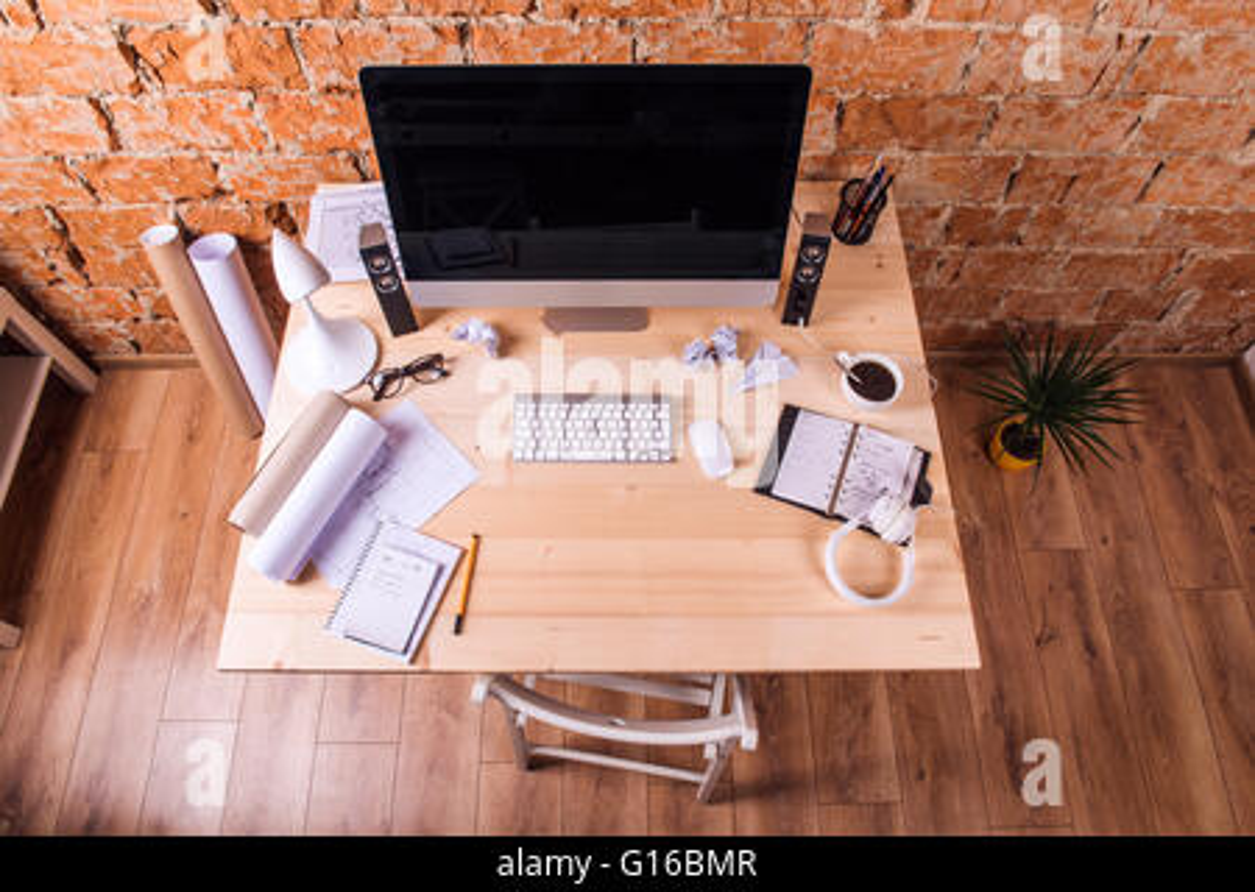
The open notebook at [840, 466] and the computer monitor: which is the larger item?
the computer monitor

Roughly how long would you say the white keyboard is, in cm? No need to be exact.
27 centimetres

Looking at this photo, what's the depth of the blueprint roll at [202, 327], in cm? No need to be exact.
214 centimetres

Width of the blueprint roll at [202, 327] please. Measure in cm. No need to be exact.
7 centimetres

